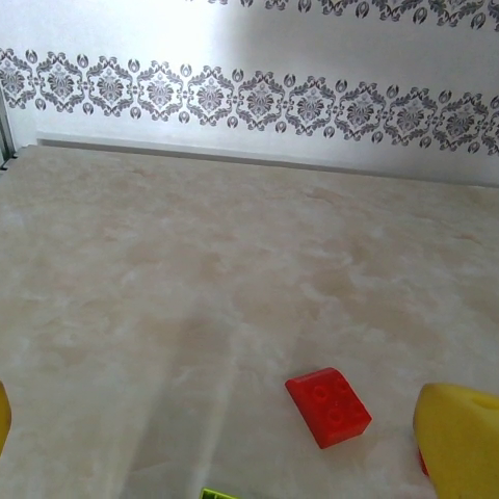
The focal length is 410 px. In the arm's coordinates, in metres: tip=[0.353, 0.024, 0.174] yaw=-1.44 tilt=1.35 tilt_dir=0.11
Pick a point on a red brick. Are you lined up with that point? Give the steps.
Red brick: at (329, 405)
Where the gripper would land if it went straight down: below the image
Gap right in the image ≈ 0.086 m
Gap up in the image ≈ 0.086 m
Image right, in the arm's axes = (cos(yaw), sin(yaw)) = (cos(-1.44), sin(-1.44)) = (0.130, -0.991)
Image up, in the arm's axes = (-sin(yaw), cos(yaw)) = (0.991, 0.130)
Move = gap right * image right + gap up * image up = 0.086 * (0.130, -0.991) + 0.086 * (0.991, 0.130) = (0.096, -0.074) m
Target = tip + move = (0.353, 0.024) + (0.096, -0.074) = (0.449, -0.050) m
Length of the move = sqrt(0.096^2 + (-0.074)^2) = 0.121 m
Lined up (within 0.02 m)? 0.121 >= 0.02, so no
